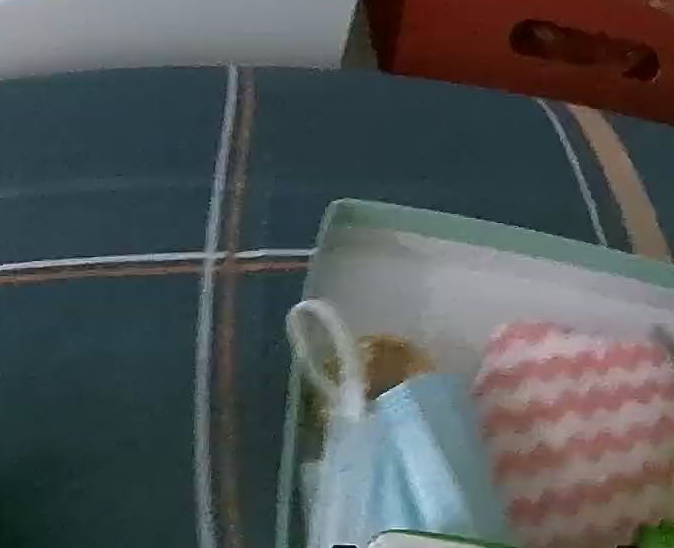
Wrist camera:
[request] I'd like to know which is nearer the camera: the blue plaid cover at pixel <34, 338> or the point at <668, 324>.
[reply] The blue plaid cover at pixel <34, 338>
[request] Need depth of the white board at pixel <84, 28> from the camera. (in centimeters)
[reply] 36.2 centimeters
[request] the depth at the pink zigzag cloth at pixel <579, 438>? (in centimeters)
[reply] 20.4 centimeters
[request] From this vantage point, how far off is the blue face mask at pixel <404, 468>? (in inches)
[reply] 7.2 inches
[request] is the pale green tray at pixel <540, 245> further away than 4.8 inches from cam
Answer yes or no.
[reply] Yes
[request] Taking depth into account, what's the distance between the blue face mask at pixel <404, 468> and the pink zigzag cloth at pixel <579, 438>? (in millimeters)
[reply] 71 millimeters
